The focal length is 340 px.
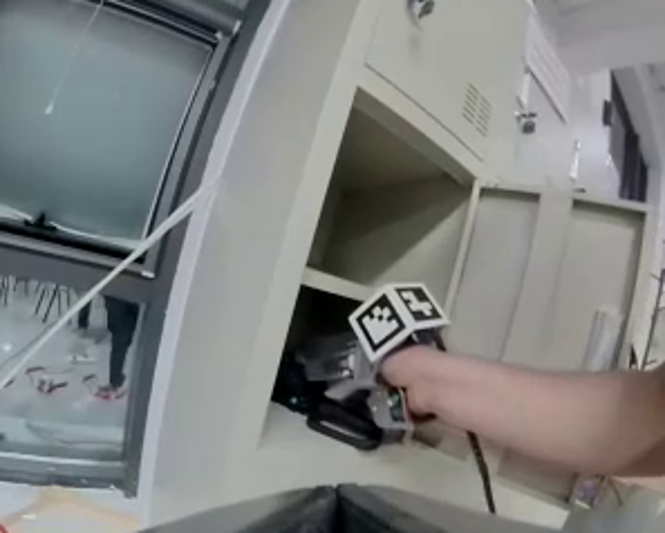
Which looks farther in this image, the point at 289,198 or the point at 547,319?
the point at 547,319

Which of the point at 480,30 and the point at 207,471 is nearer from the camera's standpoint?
the point at 207,471

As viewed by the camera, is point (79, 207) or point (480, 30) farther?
point (79, 207)

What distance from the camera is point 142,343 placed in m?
0.858

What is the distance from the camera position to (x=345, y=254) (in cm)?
75.6

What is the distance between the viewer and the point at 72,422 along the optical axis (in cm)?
93.2

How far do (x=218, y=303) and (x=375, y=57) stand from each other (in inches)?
14.93

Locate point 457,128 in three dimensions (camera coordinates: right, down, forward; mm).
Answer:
(180, -203, 472)

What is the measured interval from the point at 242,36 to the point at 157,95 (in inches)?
12.42

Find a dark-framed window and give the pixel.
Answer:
(61, 92)

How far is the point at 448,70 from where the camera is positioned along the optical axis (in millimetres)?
457

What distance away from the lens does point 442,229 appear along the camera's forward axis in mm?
560

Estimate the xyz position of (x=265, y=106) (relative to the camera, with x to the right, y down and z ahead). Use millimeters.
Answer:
(-110, -272, 552)

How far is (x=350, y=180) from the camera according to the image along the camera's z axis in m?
0.741

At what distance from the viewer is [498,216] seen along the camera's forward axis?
48.4cm

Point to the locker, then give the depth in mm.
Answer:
[372,92], 387 mm

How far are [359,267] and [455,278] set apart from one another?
254 mm

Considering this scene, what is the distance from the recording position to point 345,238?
77.3 centimetres

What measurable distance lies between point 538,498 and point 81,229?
1299 mm
